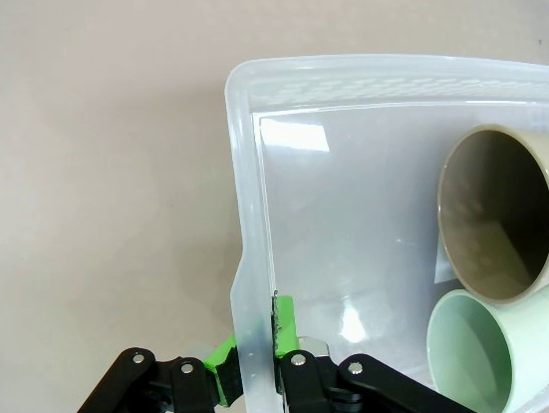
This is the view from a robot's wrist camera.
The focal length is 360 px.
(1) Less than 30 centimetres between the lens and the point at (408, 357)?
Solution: yes
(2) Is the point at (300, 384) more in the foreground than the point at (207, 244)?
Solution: yes
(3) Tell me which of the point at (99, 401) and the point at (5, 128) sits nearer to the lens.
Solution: the point at (99, 401)
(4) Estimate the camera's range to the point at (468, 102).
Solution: 18.5 centimetres
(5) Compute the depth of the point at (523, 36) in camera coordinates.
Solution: 19.4 centimetres
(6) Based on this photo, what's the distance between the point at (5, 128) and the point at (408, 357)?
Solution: 32.8 centimetres
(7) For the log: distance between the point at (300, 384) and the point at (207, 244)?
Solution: 14.7 centimetres
